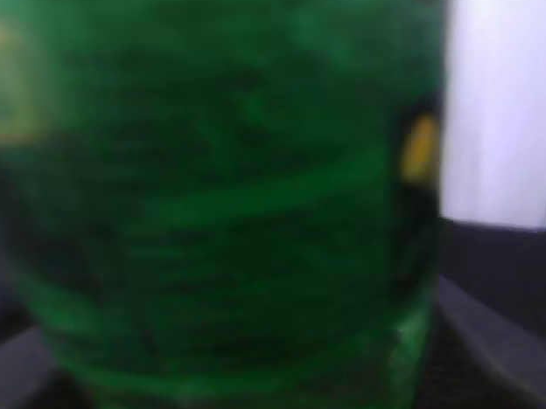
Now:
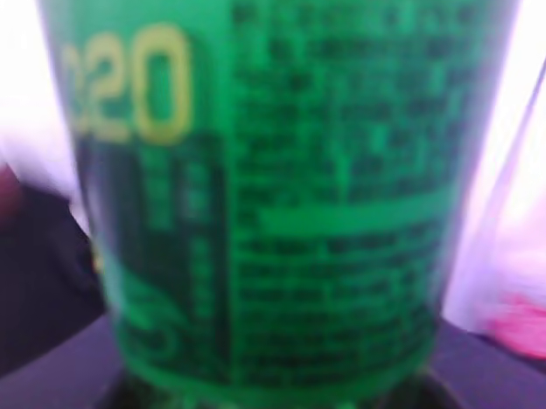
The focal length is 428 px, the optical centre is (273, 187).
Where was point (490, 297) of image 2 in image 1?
out of view
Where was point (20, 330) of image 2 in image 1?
out of view
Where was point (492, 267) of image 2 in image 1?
out of view
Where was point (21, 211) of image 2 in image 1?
out of view
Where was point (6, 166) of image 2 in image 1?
out of view
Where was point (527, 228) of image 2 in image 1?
out of view
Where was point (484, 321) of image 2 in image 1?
out of view
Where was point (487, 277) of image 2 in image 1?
out of view
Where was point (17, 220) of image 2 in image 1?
out of view
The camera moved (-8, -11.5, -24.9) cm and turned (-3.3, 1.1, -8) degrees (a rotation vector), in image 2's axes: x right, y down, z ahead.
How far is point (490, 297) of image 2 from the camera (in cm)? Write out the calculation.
In image 1: out of view, so can't triangulate
Depth by eye ≈ 42.6 cm
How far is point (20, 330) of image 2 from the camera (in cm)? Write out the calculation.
In image 1: out of view, so can't triangulate
Depth by eye ≈ 44.2 cm
